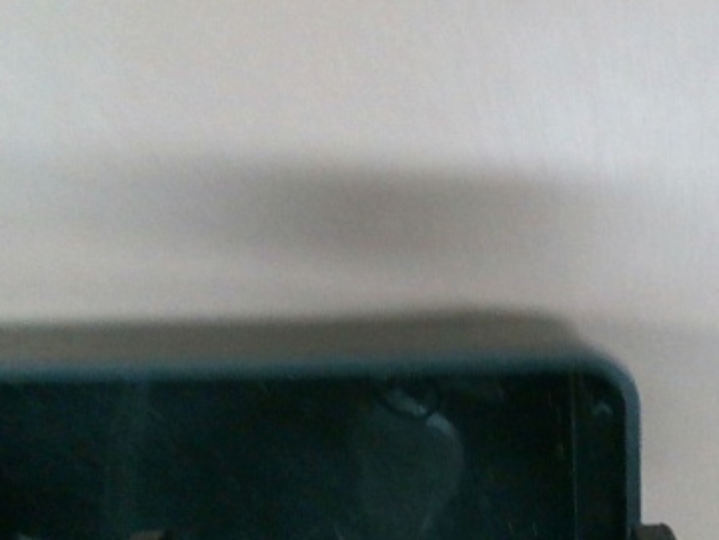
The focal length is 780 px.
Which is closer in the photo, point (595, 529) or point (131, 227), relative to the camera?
point (595, 529)

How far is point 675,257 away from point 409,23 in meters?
0.13

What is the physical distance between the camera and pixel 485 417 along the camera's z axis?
0.971ft

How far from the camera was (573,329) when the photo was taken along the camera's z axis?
0.29 meters

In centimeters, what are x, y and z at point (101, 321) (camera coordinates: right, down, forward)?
(-10.4, 2.1, 33.1)

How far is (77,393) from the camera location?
330 millimetres

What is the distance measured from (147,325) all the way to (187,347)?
0.02 metres

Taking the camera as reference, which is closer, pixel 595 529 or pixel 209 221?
pixel 595 529

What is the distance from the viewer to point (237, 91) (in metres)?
0.31

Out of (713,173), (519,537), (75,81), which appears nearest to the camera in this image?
(713,173)

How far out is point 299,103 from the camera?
303mm

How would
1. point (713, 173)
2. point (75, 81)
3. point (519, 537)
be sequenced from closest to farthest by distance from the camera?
point (713, 173) → point (519, 537) → point (75, 81)

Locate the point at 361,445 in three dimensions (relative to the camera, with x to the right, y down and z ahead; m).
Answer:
(0.001, 0.069, 0.308)

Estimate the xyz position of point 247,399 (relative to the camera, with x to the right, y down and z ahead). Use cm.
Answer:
(-4.3, 5.1, 31.5)

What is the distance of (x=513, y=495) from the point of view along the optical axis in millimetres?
299

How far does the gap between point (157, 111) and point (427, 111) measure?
10.7 cm

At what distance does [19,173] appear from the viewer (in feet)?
1.09

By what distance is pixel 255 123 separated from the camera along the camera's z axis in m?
0.31

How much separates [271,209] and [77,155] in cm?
8.3

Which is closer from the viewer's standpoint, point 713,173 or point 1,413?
point 713,173

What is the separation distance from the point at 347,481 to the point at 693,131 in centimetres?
19.0

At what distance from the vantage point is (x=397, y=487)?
308mm

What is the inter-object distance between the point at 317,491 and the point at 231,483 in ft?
0.12
